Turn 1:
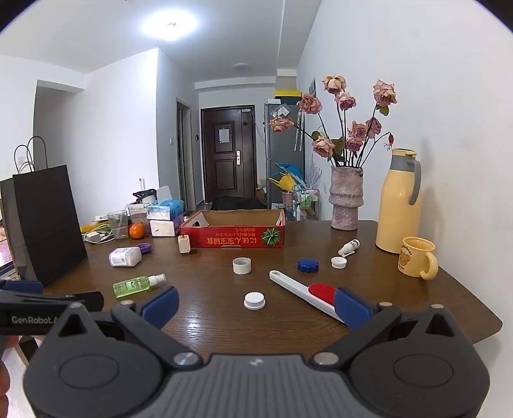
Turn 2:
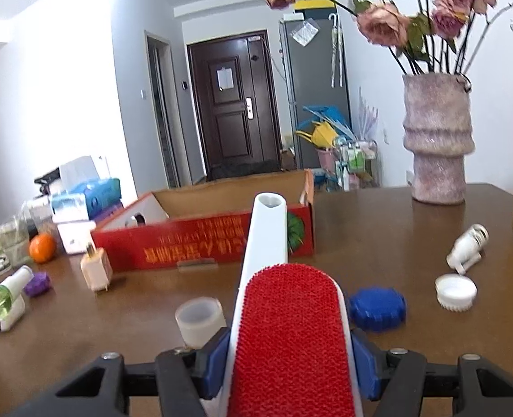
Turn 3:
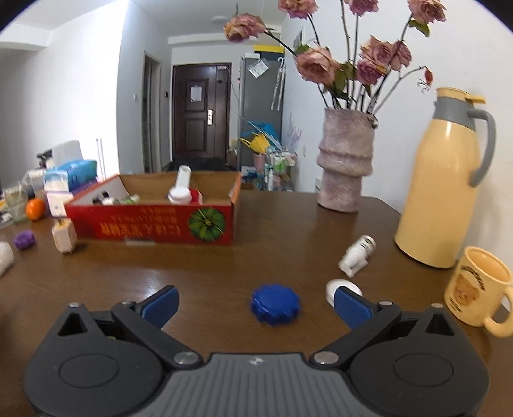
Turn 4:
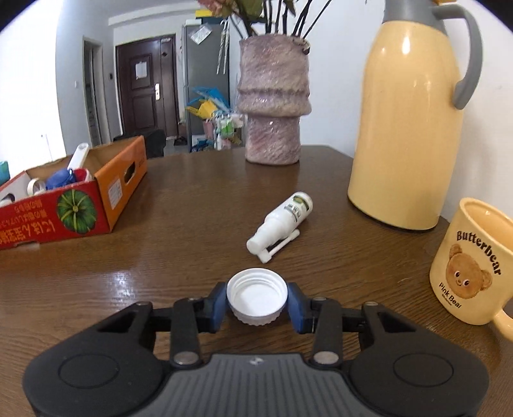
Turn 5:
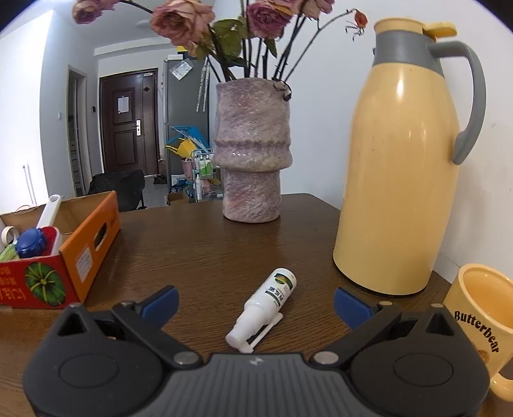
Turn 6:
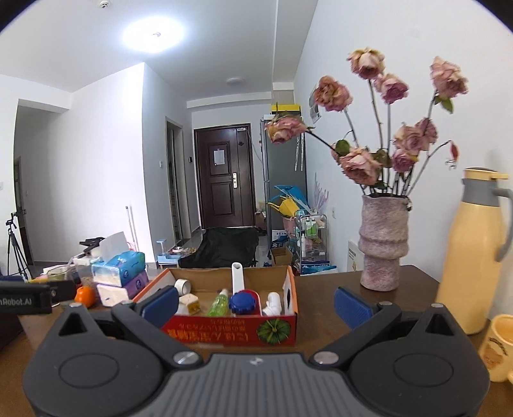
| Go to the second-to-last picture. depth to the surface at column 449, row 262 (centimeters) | 29.4 |
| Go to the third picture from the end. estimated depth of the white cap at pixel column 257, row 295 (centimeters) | 13.5 |
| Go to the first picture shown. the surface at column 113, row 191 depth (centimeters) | 297.3 |
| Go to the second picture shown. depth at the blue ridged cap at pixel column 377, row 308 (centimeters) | 27.0 |
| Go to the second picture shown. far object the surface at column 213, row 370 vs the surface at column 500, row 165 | surface at column 500, row 165 |
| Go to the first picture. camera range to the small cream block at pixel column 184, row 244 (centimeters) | 68.5 |
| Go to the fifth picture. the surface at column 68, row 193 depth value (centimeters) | 242.4 |
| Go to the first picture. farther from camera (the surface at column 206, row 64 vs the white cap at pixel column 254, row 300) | surface at column 206, row 64 |
